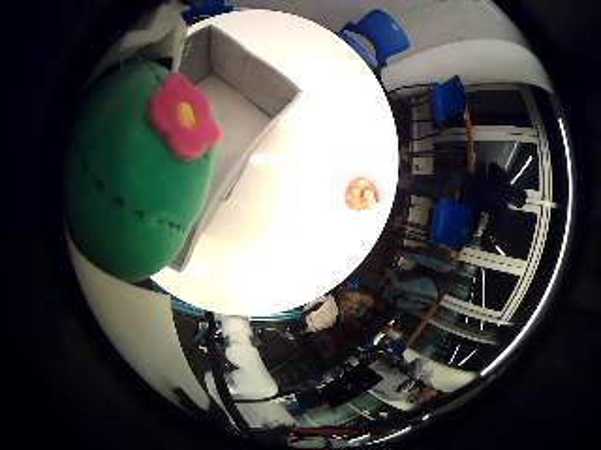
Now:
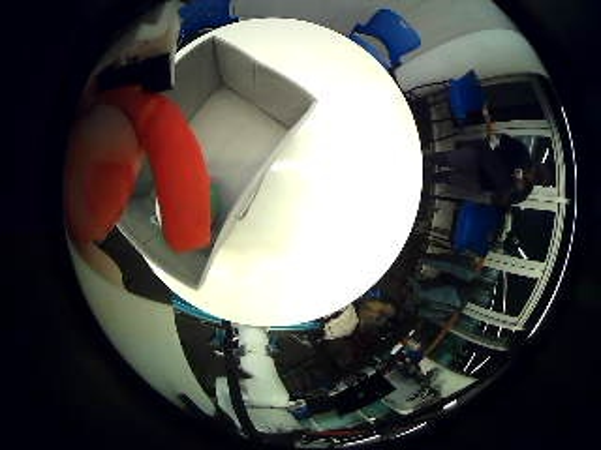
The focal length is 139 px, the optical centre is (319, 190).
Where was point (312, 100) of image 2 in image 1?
[297, 91]
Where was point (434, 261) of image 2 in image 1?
[410, 254]
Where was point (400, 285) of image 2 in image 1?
[377, 277]
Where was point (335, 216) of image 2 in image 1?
[314, 204]
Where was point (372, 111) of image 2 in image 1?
[354, 107]
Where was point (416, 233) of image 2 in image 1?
[390, 227]
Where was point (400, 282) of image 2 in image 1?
[377, 273]
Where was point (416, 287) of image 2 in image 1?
[393, 279]
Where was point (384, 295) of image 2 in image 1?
[361, 286]
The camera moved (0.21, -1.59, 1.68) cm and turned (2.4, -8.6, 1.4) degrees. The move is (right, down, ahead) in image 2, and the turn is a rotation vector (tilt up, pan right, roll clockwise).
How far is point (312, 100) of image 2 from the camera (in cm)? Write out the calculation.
Match in image 1: (297, 91)
Lens distortion: too large to triangulate
Estimated depth ≈ 17.7 cm
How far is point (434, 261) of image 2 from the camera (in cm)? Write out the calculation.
Match in image 1: (410, 254)
Lens distortion: too large to triangulate
Estimated depth ≈ 101.5 cm
